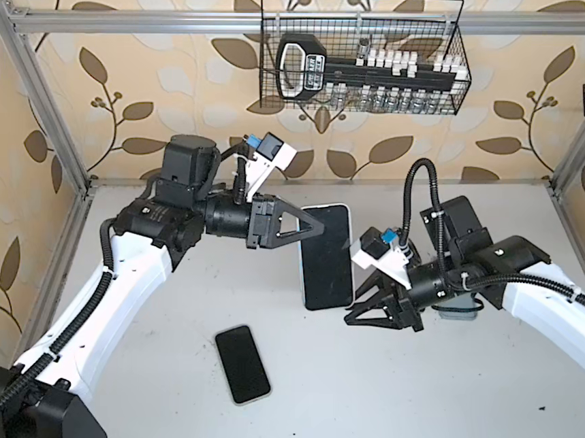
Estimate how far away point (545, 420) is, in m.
0.873
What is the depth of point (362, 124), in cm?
113.4
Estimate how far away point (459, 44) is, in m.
0.882
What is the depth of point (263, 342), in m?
0.945
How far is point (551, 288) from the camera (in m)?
0.531
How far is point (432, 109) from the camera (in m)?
0.902
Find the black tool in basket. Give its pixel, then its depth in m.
(304, 68), 0.848 m
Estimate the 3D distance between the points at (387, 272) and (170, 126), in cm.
68.6
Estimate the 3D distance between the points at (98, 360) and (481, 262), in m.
0.427
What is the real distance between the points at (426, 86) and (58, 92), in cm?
76.3
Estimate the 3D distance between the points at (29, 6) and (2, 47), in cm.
9.8
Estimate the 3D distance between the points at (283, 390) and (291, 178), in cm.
55.9
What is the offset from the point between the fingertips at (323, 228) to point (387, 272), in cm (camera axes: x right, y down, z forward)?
8.4, 5.7, -0.9
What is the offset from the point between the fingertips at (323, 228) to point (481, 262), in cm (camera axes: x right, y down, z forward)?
17.8, 4.0, -8.7
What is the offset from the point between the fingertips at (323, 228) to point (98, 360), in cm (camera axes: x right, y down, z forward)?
-22.6, 12.7, -19.6
